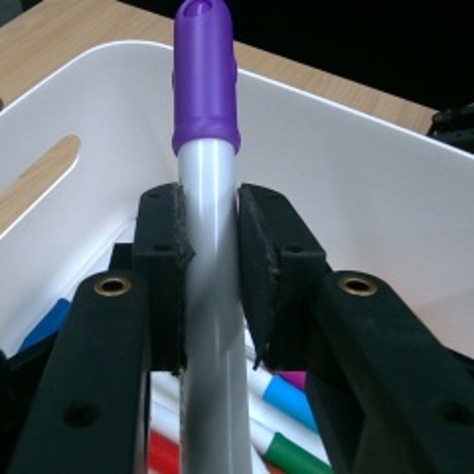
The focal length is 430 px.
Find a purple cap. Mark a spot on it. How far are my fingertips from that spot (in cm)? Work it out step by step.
Where the fingertips would meet: pixel (202, 218), depth ≈ 10.8 cm
Purple cap: pixel (206, 62), depth ≈ 12.5 cm
Forward = object depth - fingertip depth = 12.5 - 10.8 = 1.7 cm
Right of the fingertips ≈ 0.2 cm
Down from the fingertips ≈ -4.6 cm
Total distance = √(forward² + right² + down²) = √(1.7² + 0.2² + (-4.6)²) = 4.9 cm
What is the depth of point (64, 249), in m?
0.28
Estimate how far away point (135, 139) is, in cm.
27.5
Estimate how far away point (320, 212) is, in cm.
25.3
